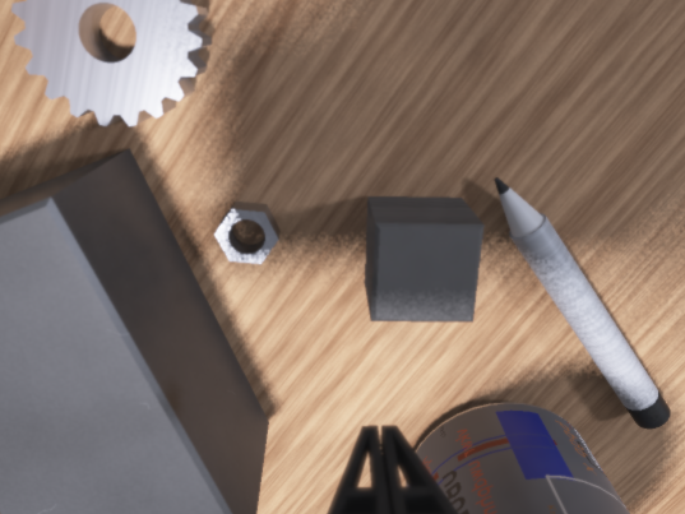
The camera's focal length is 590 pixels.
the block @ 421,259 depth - 6.1 in
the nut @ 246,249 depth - 6.9 in
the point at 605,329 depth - 7.2 in
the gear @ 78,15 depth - 5.6 in
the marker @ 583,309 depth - 7.0 in
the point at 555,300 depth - 7.1 in
